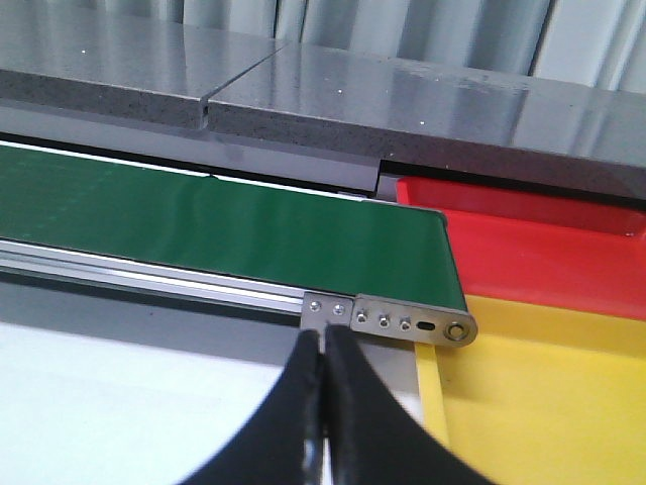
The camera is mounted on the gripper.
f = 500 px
<question>If a wipe transition reveals the image starting from the right edge, is the gripper revealed after or before the green conveyor belt near 273,234?
Options: after | before</question>
<answer>before</answer>
<question>Would the right arm have the shorter reach to the yellow tray near 539,403, if arms stood at the photo's left and right edges?
Options: yes | no</question>
<answer>yes</answer>
